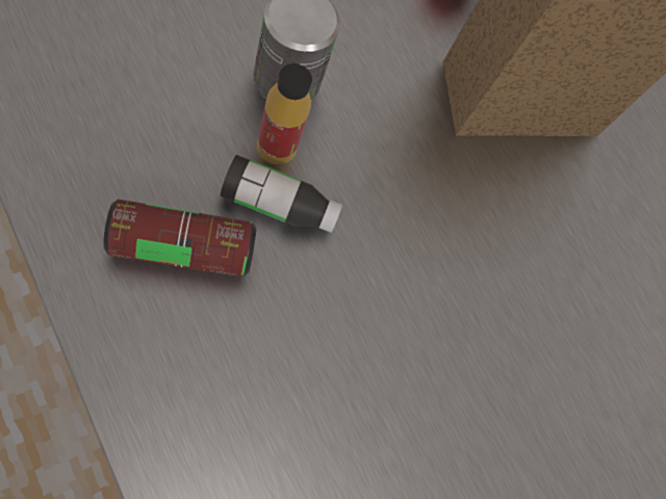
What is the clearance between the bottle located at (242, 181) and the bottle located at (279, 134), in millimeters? 20
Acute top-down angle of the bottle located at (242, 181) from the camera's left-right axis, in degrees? 19
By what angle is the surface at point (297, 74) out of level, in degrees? 0
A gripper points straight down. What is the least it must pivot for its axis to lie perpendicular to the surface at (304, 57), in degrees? 90
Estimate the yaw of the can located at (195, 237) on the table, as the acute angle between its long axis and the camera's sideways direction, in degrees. 6
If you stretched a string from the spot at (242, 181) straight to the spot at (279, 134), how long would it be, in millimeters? 57
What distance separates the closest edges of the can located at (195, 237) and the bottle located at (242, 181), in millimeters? 19
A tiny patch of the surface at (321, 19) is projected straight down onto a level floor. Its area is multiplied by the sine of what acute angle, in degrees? 90
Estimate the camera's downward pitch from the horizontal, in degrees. 66
